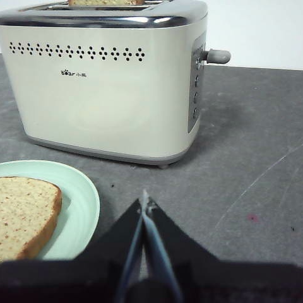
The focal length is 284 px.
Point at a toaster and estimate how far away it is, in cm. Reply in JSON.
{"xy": [104, 88], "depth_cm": 31.4}
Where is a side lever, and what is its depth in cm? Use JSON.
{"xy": [216, 56], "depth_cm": 35.1}
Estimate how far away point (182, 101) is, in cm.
31.8
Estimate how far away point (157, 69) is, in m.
0.289
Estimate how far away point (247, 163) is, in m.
0.369
